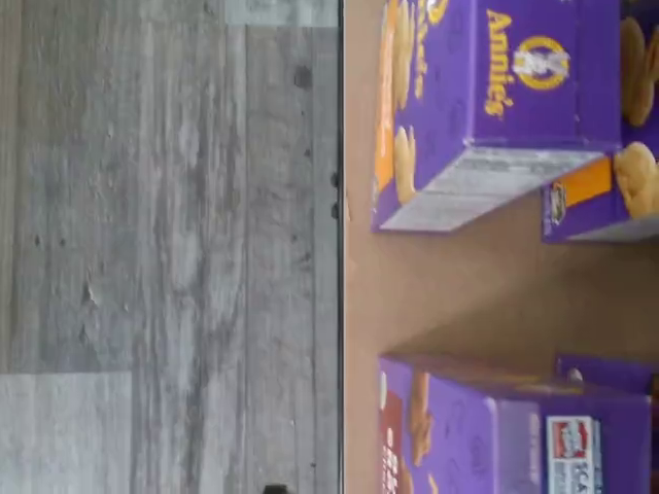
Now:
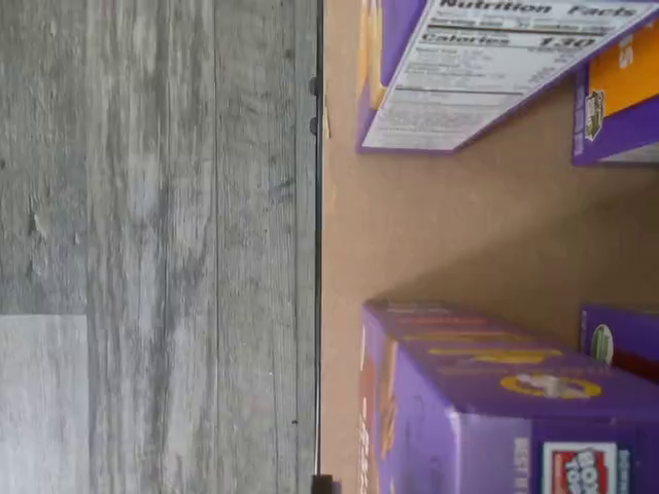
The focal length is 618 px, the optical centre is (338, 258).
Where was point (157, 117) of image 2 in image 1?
[197, 203]
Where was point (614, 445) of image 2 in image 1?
[590, 417]
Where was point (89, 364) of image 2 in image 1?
[132, 416]
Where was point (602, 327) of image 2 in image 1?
[573, 370]
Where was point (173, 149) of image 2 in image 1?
[210, 229]
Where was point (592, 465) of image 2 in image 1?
[577, 430]
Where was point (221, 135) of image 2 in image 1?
[251, 217]
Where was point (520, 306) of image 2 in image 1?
[506, 356]
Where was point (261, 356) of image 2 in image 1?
[283, 406]
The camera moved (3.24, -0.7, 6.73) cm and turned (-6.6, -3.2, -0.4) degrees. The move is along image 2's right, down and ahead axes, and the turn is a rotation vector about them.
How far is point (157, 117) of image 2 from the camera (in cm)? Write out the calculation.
In image 1: (197, 203)
Lens distortion: small
Without the rotation = (197, 203) rotated by (6.6, 3.2, 0.4) degrees = (231, 130)
Shift in x = 231 - 157 = 74 px
Pixels from centre = 231 - 338 = -107 px
Depth = (focal length × move right - pixels from centre × move ahead) / shift = (618 × 3.24 - (-107) × 6.73) / 74 = (2002.32 - (-720.11)) / 74 = 2722.43 / 74 = 36.8 cm
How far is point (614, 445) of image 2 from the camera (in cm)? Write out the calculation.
In image 1: (590, 417)
Lens distortion: small
Without the rotation = (590, 417) rotated by (6.6, 3.2, 0.4) degrees = (624, 348)
Shift in y = 348 - 445 = -97 px
Pixels from centre = 348 - 258 = 90 px
Depth = (focal length × move down - pixels from centre × move ahead) / shift = (618 × (-0.7) - 90 × 6.73) / (-97) = (-432.6 - 605.7) / (-97) = -1038.3 / (-97) = 10.7 cm
